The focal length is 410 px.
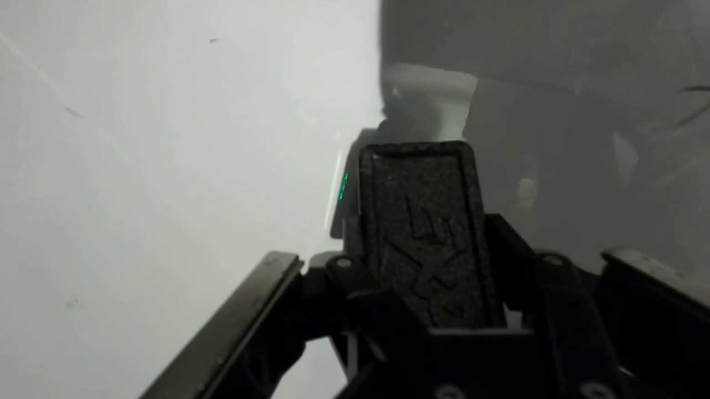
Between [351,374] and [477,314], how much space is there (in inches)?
2.24

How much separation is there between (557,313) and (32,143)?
0.298 metres

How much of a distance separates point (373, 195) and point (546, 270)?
69mm

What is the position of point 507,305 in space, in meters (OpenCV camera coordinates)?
(0.053, 0.037, 0.141)

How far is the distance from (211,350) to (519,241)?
105mm

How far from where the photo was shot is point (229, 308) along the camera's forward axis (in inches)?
3.98

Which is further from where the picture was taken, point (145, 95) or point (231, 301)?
point (145, 95)

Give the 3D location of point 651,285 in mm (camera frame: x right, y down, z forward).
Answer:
(81, 24, 111)

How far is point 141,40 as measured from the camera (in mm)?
262

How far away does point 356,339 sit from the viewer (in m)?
0.102

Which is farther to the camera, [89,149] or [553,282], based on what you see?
[89,149]

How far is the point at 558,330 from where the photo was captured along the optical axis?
0.089 metres

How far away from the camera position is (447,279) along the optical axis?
5.79 inches

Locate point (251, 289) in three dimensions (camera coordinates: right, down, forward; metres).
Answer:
(-0.027, 0.024, 0.109)

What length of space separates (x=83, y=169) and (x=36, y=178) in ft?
0.098

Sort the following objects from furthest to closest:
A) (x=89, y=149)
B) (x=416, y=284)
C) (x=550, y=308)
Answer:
(x=89, y=149)
(x=416, y=284)
(x=550, y=308)

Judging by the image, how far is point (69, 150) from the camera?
0.250 metres

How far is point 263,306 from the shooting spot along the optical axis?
102 millimetres

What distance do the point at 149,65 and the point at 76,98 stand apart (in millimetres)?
50

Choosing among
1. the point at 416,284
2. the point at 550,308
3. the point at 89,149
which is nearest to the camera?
the point at 550,308

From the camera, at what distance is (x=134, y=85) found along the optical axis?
255 millimetres

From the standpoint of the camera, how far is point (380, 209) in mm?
161
